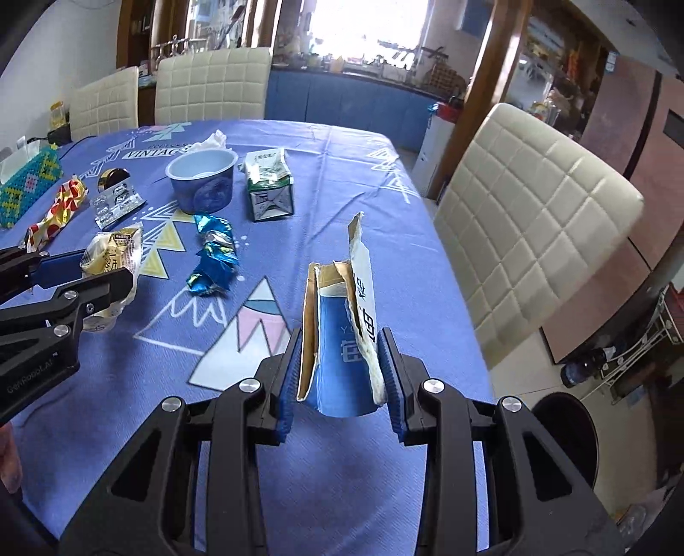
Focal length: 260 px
Based on this photo, what's the distance between the spot at (432, 147) and the spot at (457, 214), in meters? Roughly is fine. Answer: 1.6 metres
From this vantage point, how far off is the spot at (309, 136), in meters? Roughly is fine. Answer: 0.5 metres
what depth is the spot at (272, 98) at
Use meters. Roughly is fine. Answer: 2.4 metres
Depth order question: does the spot at (457, 214) come after the spot at (403, 142) going away from the camera? Answer yes or no. Answer: no
Which one's nearer, the spot at (378, 297) or the spot at (432, 147)? Answer: the spot at (378, 297)
Depth of the spot at (397, 57) from the viewer, in meters? Roughly is fine. Answer: 2.4 metres
Checking: how far is the spot at (403, 142) from the spot at (378, 297), in meters? Roughly is fine. Answer: 3.1 metres
